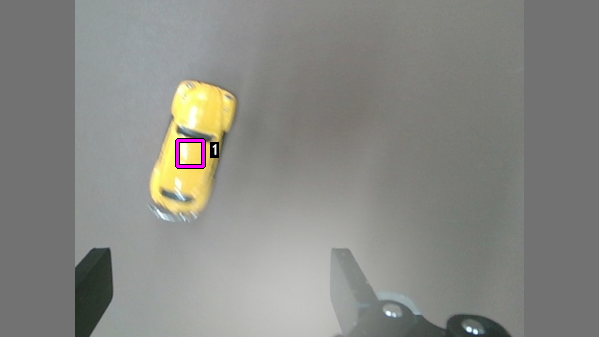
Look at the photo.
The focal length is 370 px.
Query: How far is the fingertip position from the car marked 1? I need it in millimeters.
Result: 122
